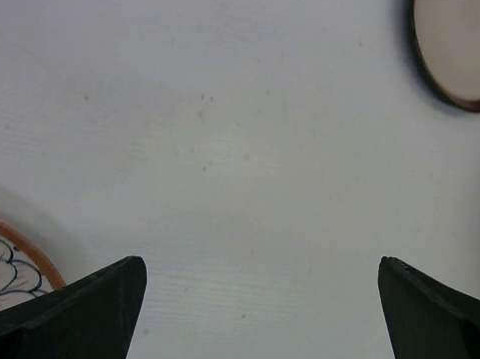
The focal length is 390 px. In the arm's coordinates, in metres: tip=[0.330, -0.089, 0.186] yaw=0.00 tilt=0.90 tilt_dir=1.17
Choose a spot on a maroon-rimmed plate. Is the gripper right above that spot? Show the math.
Maroon-rimmed plate: at (474, 36)
Where the gripper would land: (169, 226)
Offset right in the picture ≈ 0.342 m
Offset up in the picture ≈ 0.201 m
Picture right, in the arm's axes = (cos(yaw), sin(yaw)) = (cos(0.00), sin(0.00)) = (1.000, 0.000)
Picture up, in the arm's axes = (-sin(yaw), cos(yaw)) = (0.000, 1.000)
Move = offset right × picture right + offset up × picture up = 0.342 × (1.000, 0.000) + 0.201 × (0.000, 1.000) = (0.342, 0.201) m
New position = tip + move = (0.330, -0.089) + (0.342, 0.201) = (0.672, 0.112) m
Distance to move = √(0.342² + 0.201²) = 0.397 m
Lined up (within 0.02 m)? 0.397 ≥ 0.02, so no
